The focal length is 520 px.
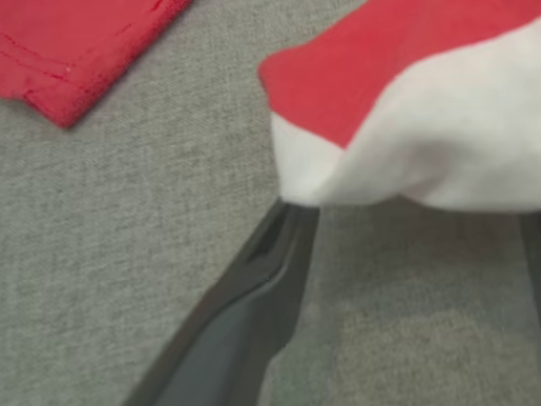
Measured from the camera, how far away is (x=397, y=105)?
0.07m

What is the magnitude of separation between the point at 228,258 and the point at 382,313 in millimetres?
38

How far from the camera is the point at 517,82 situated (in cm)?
5.9

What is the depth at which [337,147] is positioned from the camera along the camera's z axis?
84mm

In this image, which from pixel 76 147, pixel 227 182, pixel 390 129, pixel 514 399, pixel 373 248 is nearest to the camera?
pixel 390 129

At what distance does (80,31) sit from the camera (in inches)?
6.88

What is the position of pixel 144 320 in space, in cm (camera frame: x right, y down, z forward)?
(-2.6, 2.5, 12.2)

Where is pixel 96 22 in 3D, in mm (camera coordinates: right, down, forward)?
(-53, -57, 174)

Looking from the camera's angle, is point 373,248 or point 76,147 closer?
point 373,248

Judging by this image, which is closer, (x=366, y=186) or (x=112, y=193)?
(x=366, y=186)

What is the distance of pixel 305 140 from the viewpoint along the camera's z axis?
3.55 inches

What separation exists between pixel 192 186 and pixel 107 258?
2.5 centimetres

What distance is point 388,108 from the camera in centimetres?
6.6

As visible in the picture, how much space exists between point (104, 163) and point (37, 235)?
0.076 feet

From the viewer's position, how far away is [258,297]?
80 mm

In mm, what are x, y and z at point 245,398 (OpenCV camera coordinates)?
(-3, 27, 77)

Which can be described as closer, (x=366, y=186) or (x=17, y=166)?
(x=366, y=186)

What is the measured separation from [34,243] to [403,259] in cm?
9.1

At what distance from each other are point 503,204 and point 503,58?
0.02 metres

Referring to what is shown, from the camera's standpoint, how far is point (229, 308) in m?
0.08

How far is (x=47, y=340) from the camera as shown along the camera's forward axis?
0.422ft

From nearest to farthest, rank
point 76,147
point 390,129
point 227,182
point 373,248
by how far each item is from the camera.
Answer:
point 390,129 → point 373,248 → point 227,182 → point 76,147

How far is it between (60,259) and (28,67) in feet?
0.22
